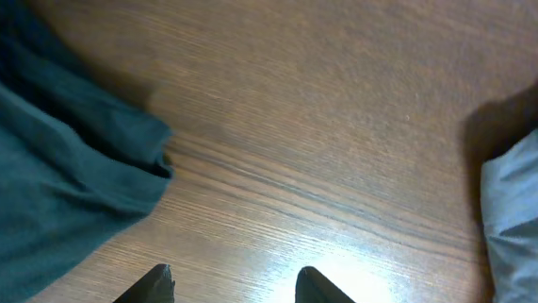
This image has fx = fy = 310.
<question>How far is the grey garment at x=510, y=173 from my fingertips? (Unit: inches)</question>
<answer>Approximately 9.8 inches.</answer>
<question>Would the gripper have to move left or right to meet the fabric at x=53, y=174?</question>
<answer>Confirmed: left.</answer>
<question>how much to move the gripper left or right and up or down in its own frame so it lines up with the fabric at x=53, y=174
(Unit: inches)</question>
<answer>Shift 5.3 inches left and 1.0 inches down.</answer>
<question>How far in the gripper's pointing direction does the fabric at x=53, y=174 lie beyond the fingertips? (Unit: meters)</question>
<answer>I'd say 0.129 meters.</answer>
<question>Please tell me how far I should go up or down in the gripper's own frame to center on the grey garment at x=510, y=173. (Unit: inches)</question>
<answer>Move 1.0 inches down.</answer>
